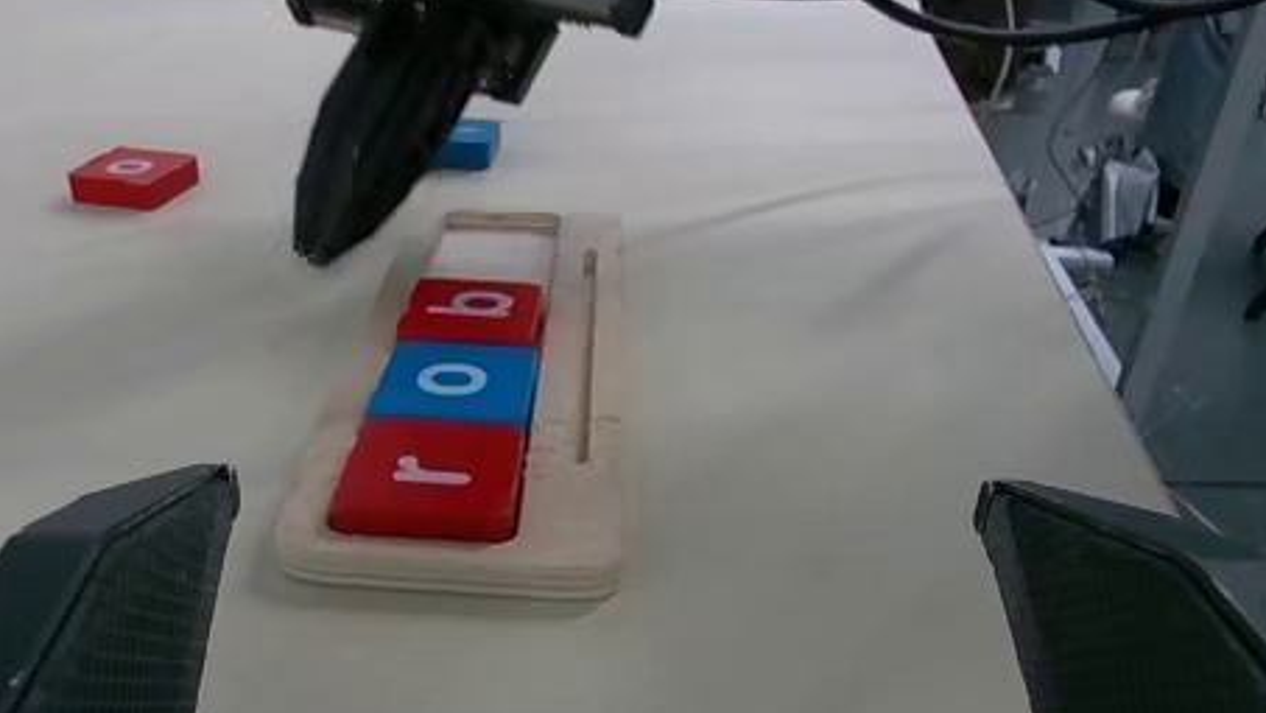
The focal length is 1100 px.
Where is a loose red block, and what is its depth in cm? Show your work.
Location: (132, 177)
Edge pixels: (71, 173), (196, 184)
Span in pixels = sqrt((196 - 71)^2 + (184 - 173)^2) = 125 px
True span: about 3.9 cm
Distance = focal length * true span / span in pixels = 1100 * 3.9 / 125 = 34.3 cm
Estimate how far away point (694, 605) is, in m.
0.19
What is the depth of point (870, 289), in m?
0.31
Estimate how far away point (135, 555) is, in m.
0.08
